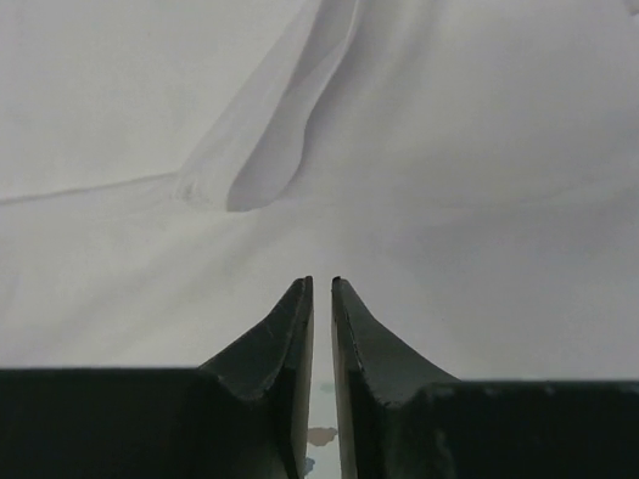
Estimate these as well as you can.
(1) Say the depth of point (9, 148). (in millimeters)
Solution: About 246 mm.
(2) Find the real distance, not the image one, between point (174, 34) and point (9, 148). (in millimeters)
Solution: Straight line: 118 mm.
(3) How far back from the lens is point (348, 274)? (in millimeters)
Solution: About 210 mm from the camera.
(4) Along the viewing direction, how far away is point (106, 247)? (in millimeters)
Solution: That's 248 mm.
